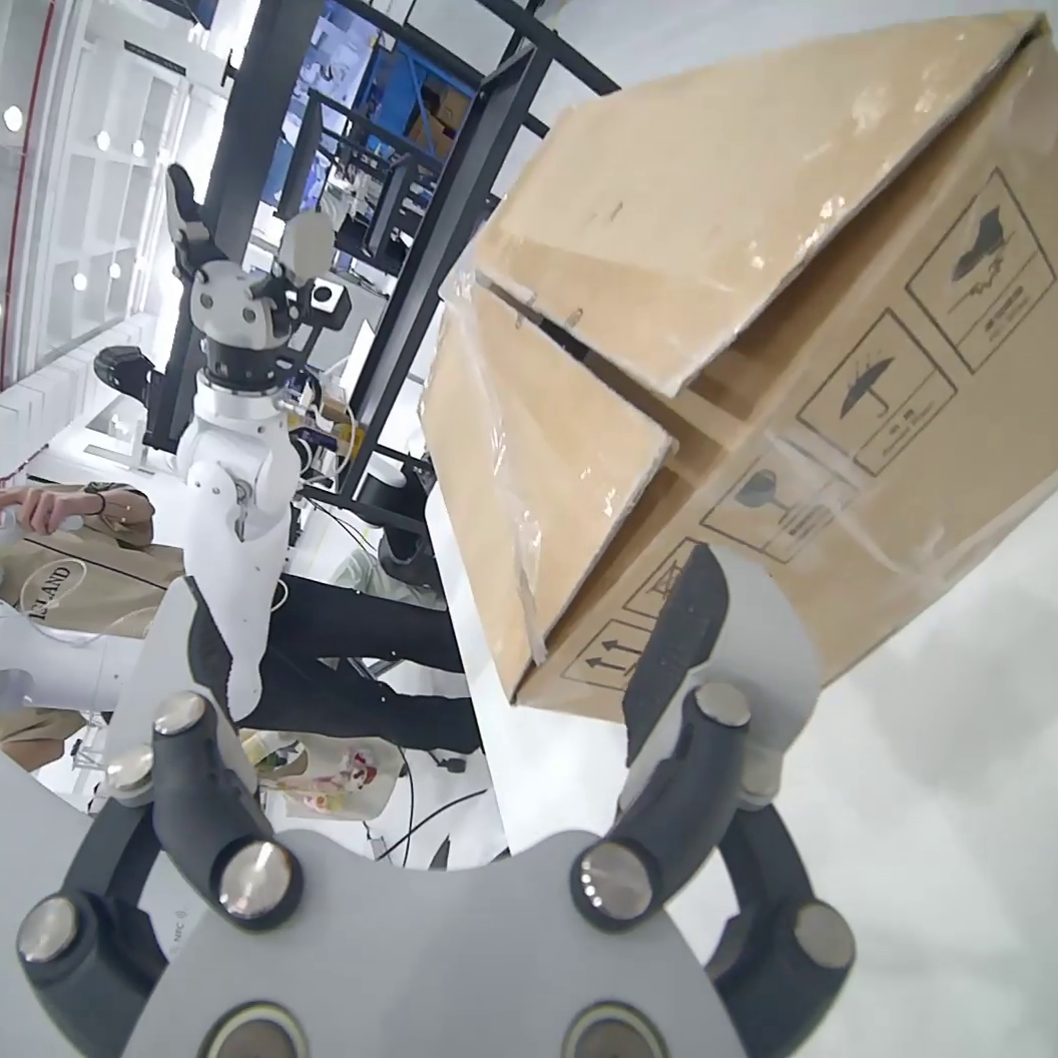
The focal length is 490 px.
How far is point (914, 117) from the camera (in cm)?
10.2
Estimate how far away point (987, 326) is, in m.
0.13
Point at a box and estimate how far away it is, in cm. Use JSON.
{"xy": [819, 336], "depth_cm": 12.5}
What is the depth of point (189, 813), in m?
0.06
